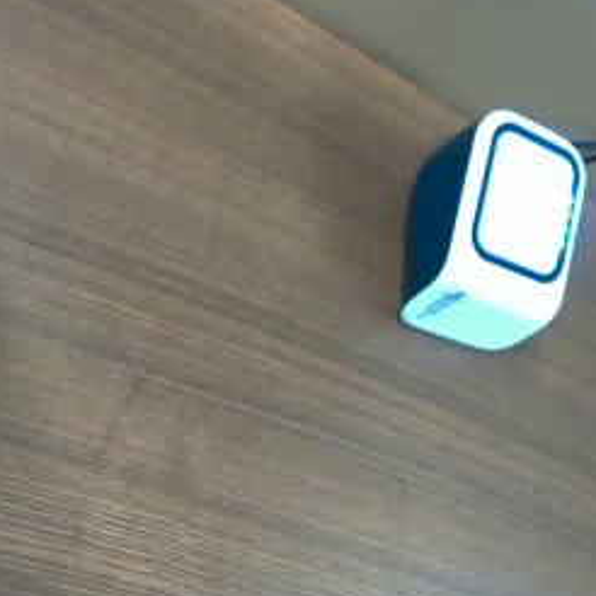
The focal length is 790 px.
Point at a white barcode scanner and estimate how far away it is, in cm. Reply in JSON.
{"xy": [502, 180], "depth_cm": 45.5}
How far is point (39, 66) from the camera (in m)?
0.42
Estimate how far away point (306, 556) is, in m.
0.40
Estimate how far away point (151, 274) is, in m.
0.41
